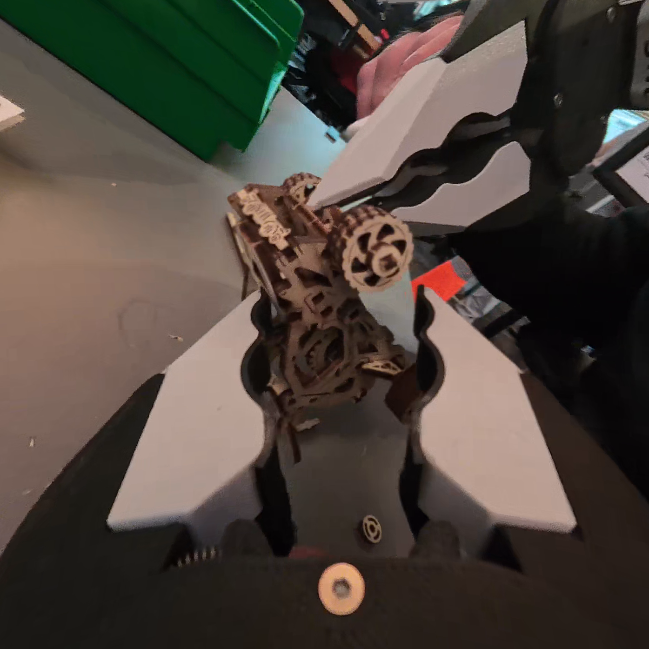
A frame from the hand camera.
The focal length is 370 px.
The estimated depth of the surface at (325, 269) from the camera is 12.1 centimeters.
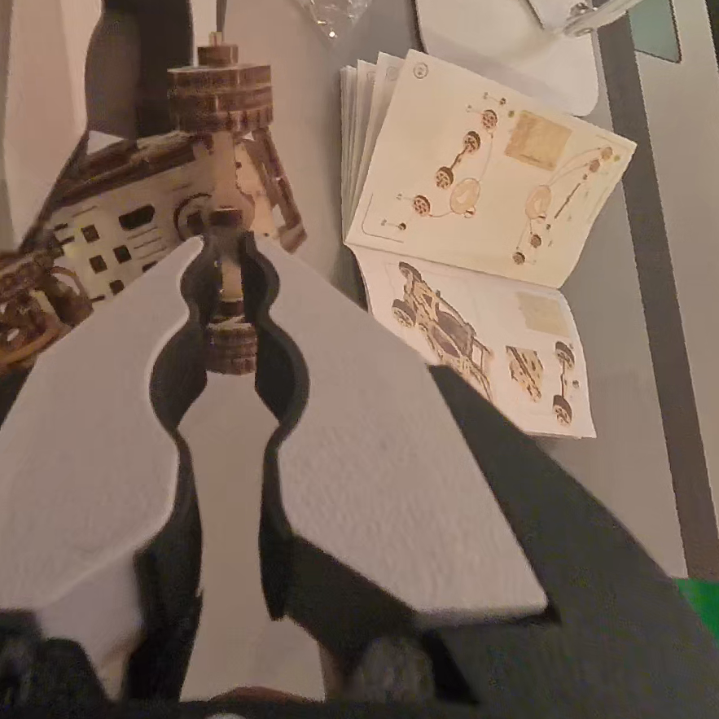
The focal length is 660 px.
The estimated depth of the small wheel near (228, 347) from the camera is 13.8 centimeters.
